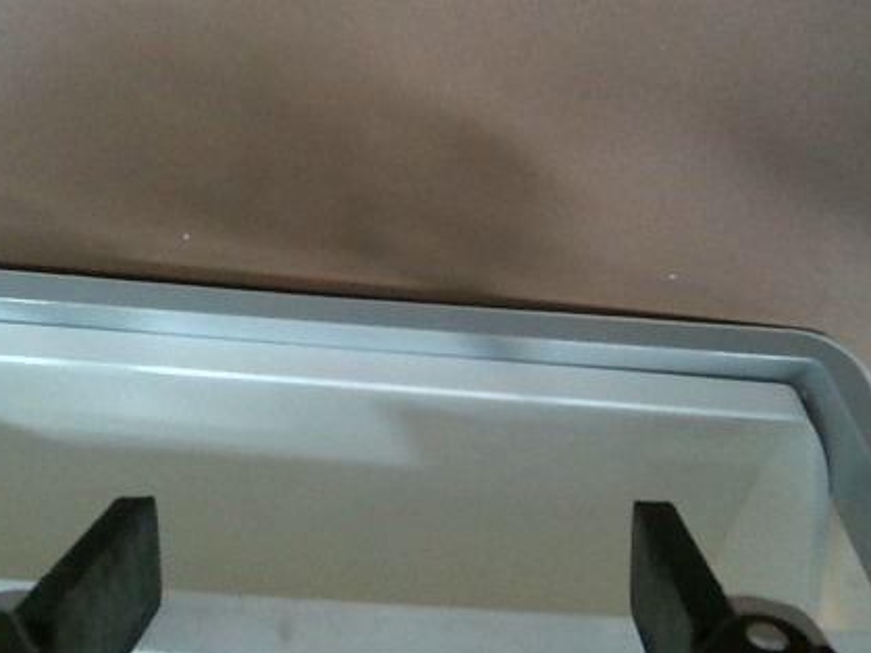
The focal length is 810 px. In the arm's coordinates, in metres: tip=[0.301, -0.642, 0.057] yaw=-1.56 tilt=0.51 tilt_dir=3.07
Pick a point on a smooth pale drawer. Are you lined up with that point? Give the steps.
Smooth pale drawer: at (398, 460)
Spot straight below the gripper: (396, 546)
Gap right in the picture ~ -0.004 m
Gap up in the picture ~ -0.022 m, ignoring height (the point only appears above the landing spot because of the viewpoint)
Picture right, in the arm's axes = (cos(yaw), sin(yaw)) = (cos(-1.56), sin(-1.56)) = (0.011, -1.000)
Picture up, in the arm's axes = (-sin(yaw), cos(yaw)) = (1.000, 0.011)
Move = gap right * picture right + gap up * picture up = -0.004 * (0.011, -1.000) + (-0.022) * (1.000, 0.011) = (-0.022, 0.004) m
Goal = tip + move = (0.301, -0.642) + (-0.022, 0.004) = (0.279, -0.638) m
Distance to move = sqrt((-0.022)**2 + 0.004**2) = 0.022 m
Lined up (within 0.02 m)? 0.022 >= 0.02, so no
